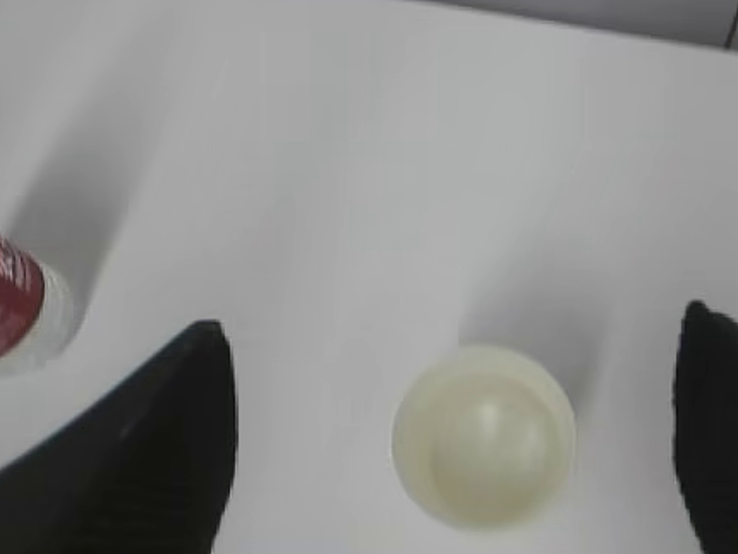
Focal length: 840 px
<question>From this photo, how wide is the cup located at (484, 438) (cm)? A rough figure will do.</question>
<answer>roughly 8 cm</answer>
